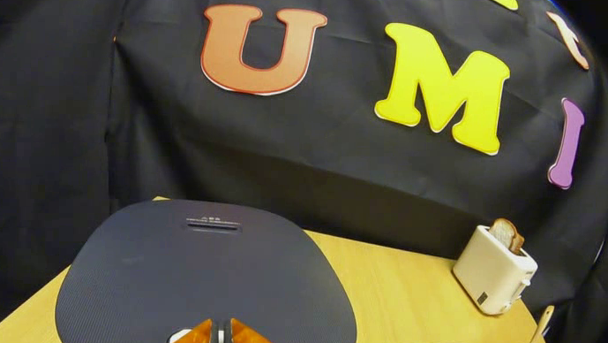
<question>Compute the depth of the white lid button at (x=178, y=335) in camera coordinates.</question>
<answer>Roughly 0.105 metres.</answer>
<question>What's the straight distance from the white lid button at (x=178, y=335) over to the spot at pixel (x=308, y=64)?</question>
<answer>Roughly 0.630 metres.</answer>
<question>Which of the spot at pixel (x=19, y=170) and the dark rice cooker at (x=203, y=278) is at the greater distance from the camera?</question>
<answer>The spot at pixel (x=19, y=170).</answer>
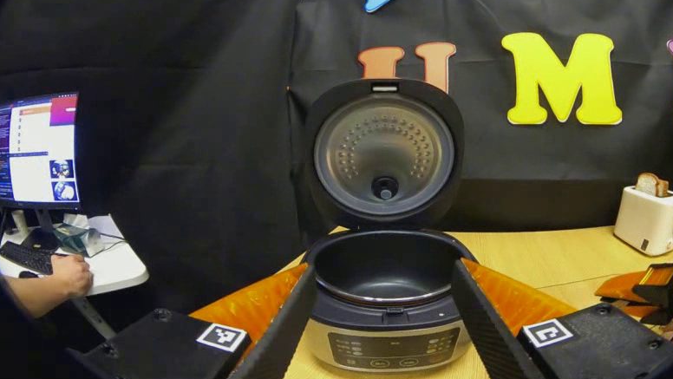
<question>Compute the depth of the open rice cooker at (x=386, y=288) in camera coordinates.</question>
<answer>Roughly 0.383 metres.</answer>
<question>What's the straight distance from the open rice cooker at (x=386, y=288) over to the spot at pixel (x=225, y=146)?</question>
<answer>Roughly 0.704 metres.</answer>
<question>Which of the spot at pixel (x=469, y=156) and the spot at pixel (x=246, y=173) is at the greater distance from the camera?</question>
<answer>The spot at pixel (x=246, y=173).</answer>
